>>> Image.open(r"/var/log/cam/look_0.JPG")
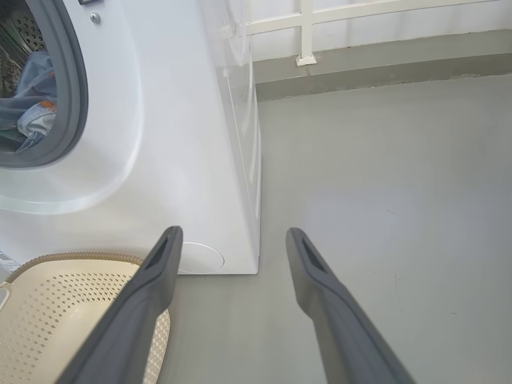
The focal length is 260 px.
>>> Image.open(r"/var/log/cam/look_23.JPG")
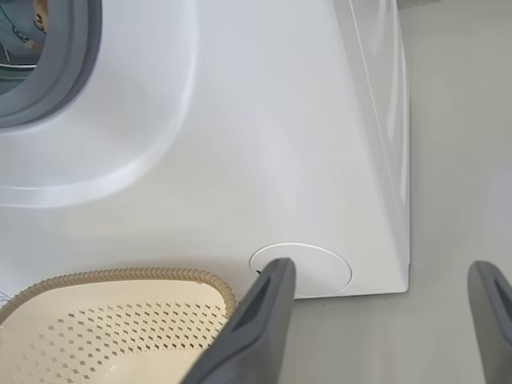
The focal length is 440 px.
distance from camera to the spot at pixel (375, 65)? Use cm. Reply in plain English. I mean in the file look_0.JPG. Roughly 89.5 centimeters from the viewpoint.
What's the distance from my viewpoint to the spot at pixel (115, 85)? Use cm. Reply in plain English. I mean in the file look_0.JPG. That's 24.5 centimeters.
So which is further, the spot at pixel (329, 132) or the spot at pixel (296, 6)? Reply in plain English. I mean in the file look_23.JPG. The spot at pixel (329, 132) is further away.
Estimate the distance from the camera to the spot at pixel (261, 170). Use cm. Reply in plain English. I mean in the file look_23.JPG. Roughly 35.2 centimeters.
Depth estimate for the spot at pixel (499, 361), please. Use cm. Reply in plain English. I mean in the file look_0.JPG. I'd say 36.1 centimeters.
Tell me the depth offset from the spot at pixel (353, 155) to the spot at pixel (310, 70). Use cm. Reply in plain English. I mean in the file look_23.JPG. Something like -4.3 centimeters.
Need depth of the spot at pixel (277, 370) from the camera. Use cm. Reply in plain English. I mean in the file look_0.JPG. Around 38.1 centimeters.
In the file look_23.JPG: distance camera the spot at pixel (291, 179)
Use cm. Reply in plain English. Estimated at 35.1 centimeters.
